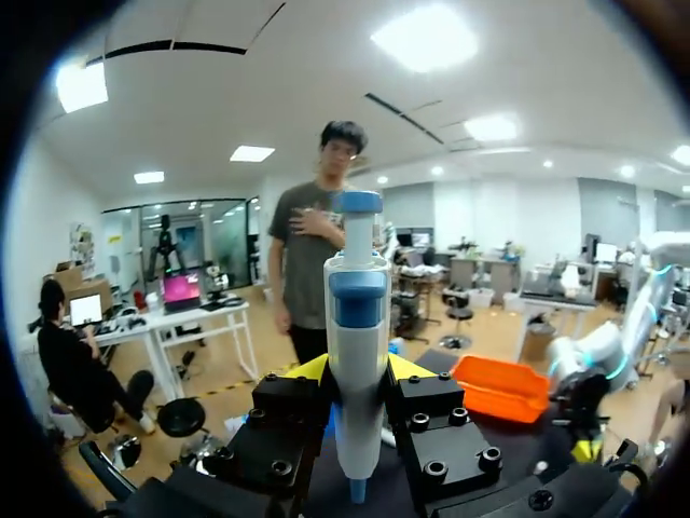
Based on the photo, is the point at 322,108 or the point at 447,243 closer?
the point at 322,108

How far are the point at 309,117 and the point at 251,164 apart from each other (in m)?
1.877

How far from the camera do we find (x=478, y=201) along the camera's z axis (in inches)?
178.85

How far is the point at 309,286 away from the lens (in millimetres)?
827

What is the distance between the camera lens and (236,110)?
5.708 ft

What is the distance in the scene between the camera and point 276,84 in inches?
57.45

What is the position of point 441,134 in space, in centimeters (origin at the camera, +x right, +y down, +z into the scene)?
(121.6, -193.8, 270.2)

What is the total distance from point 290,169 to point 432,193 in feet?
11.481

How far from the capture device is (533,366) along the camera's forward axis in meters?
1.589

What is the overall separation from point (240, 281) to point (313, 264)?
208.44 inches

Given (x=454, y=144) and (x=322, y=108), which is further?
(x=454, y=144)

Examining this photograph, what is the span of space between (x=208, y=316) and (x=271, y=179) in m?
3.835

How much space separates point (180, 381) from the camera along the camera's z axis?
1506 millimetres

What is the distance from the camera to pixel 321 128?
256.4 centimetres

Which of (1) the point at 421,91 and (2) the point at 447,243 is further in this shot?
(2) the point at 447,243

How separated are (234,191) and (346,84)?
4413 millimetres

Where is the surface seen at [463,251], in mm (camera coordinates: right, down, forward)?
(2077, -348, 4123)

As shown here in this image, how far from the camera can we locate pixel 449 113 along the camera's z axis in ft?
6.804

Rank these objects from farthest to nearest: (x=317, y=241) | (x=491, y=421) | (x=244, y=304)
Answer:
(x=244, y=304)
(x=317, y=241)
(x=491, y=421)

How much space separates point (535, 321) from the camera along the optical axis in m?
1.903

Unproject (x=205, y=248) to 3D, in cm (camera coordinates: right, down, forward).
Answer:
(-361.4, -50.6, 461.8)

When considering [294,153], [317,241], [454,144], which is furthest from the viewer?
[294,153]

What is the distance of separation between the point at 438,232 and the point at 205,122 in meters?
5.332
